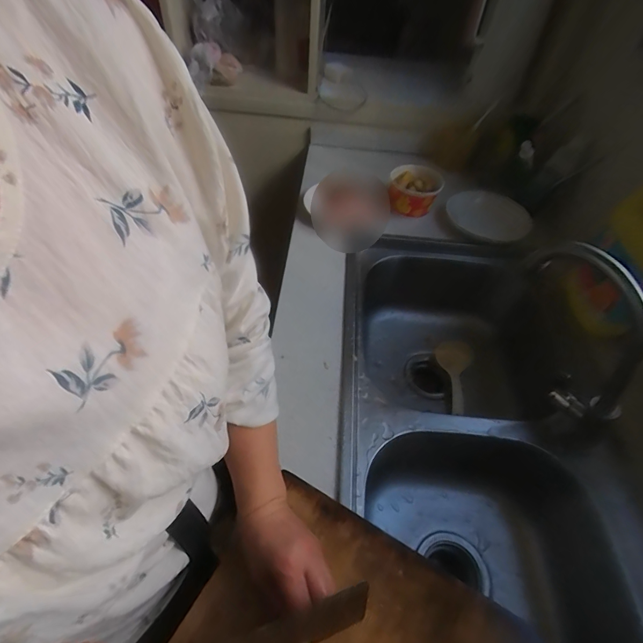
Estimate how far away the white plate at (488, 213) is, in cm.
77.8
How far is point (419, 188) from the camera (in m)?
0.765
